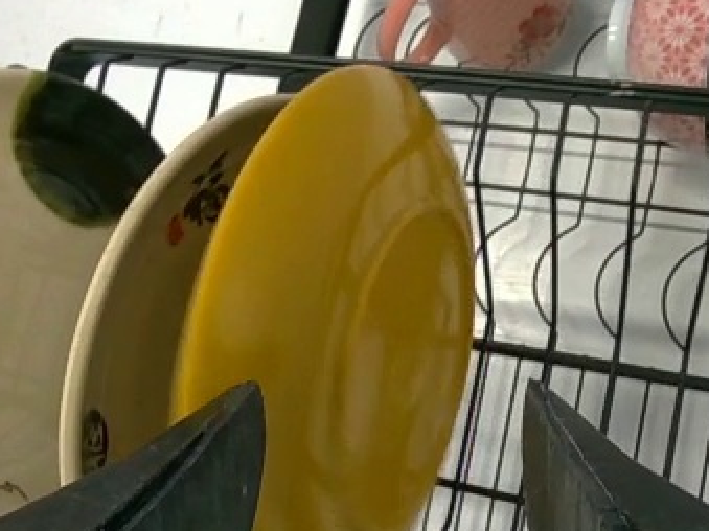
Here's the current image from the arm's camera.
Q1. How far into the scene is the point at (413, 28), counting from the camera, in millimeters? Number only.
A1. 530

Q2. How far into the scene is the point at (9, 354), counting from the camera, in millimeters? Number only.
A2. 269

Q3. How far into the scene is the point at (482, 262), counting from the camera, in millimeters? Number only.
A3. 483

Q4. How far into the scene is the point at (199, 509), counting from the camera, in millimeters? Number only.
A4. 108

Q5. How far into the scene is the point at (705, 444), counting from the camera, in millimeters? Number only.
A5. 423

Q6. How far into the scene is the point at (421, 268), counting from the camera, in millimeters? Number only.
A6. 210

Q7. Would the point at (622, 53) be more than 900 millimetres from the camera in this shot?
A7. No

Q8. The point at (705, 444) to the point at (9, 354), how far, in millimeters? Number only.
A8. 342

